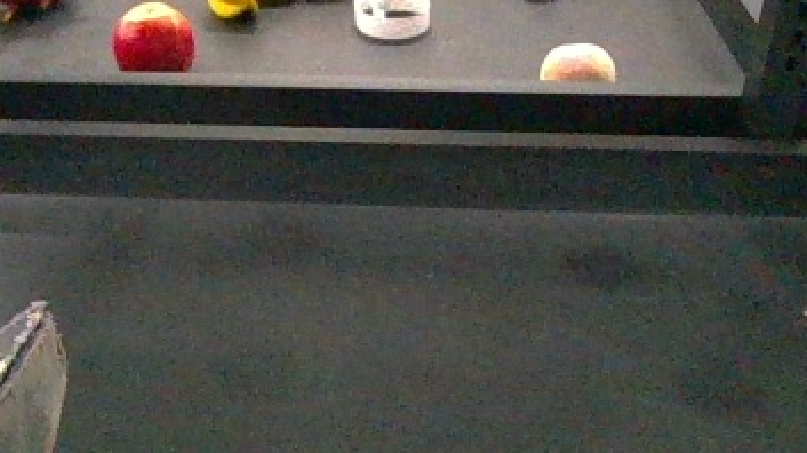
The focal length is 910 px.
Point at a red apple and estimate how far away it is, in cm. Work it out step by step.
Location: (152, 35)
Opposite edges: (113, 36), (193, 36)
Span in pixels = 193 − 113 = 80 px
Physical span ≈ 9.3 cm
Depth = focal length × physical span / span in pixels = 910 × 9.3 / 80 = 105.8 cm
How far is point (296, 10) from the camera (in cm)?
127.3
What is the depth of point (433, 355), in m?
0.698
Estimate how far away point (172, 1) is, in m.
1.309
